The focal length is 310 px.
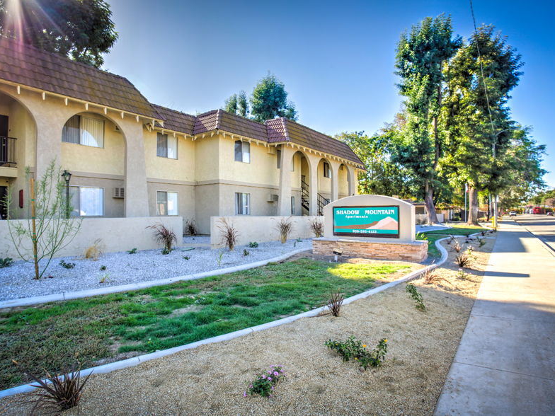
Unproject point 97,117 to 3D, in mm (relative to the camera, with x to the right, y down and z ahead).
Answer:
(-8008, -4051, 13969)

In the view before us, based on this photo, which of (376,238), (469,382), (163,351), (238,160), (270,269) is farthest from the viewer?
(238,160)

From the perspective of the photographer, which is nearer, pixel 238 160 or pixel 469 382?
pixel 469 382

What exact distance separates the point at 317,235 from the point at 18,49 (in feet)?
47.4

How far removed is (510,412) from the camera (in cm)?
258

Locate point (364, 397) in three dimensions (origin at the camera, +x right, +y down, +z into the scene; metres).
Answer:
(0.79, 1.73, 2.78)

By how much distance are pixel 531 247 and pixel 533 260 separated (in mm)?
4264

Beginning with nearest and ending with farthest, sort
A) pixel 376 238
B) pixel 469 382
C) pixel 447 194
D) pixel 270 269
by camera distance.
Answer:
pixel 469 382 → pixel 270 269 → pixel 376 238 → pixel 447 194

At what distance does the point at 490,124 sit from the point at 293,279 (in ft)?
92.4

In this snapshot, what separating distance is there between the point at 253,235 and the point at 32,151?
9.12 meters

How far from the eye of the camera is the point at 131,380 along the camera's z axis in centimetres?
308

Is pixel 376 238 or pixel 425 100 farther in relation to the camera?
pixel 425 100

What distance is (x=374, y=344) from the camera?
388 centimetres

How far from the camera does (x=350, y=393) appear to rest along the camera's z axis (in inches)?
112

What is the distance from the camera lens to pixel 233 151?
1769cm

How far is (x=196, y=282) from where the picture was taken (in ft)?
24.5

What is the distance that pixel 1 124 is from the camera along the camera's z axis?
13345 mm

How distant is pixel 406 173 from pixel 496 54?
13751mm

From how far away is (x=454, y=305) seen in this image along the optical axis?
5566 millimetres

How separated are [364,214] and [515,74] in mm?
29757

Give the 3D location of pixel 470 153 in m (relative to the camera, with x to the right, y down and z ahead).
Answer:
(16.89, -4.80, 26.35)

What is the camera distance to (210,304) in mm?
5668

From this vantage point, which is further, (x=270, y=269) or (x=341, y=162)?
(x=341, y=162)
